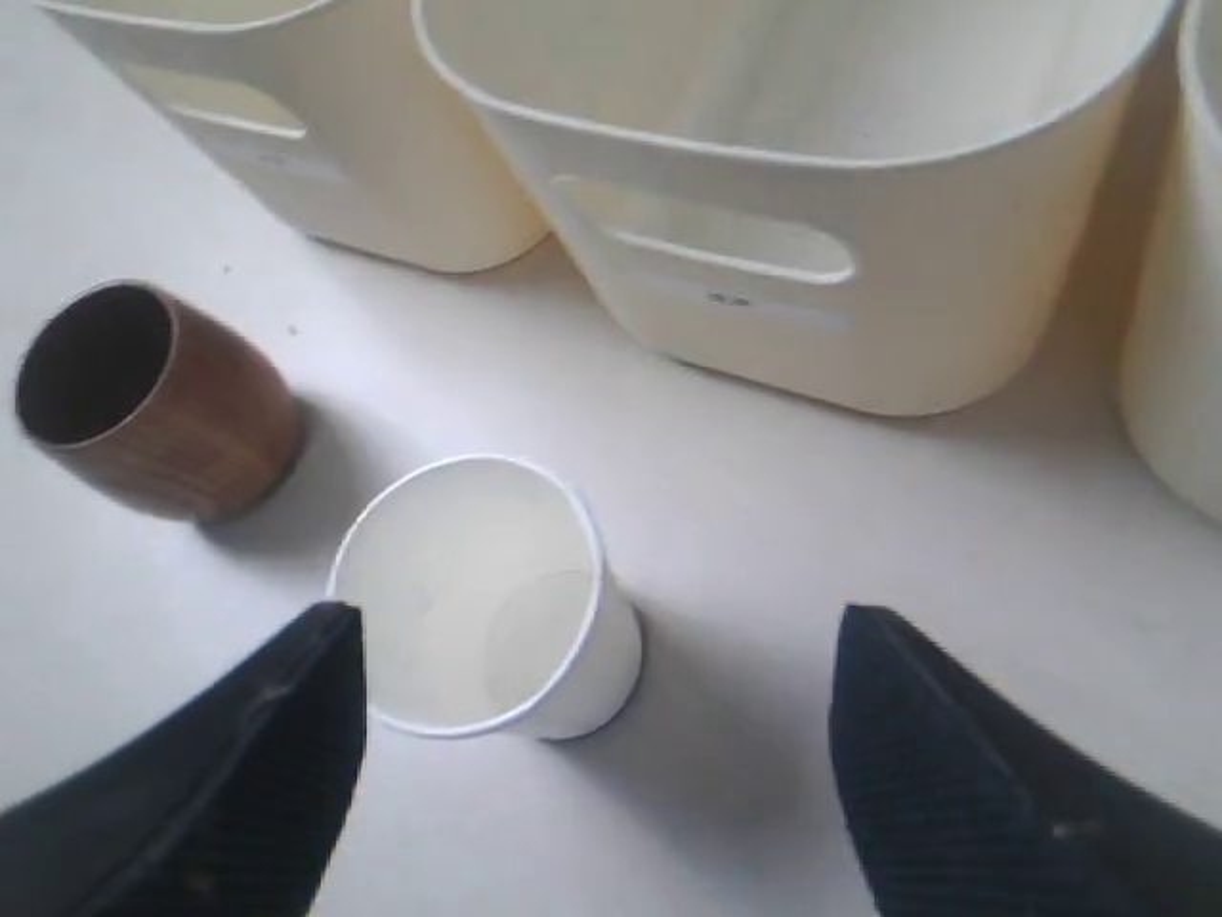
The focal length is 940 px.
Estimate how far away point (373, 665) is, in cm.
24.5
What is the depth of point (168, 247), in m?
0.451
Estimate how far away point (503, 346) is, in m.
0.367
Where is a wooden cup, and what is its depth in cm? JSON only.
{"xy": [172, 430], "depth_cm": 30.6}
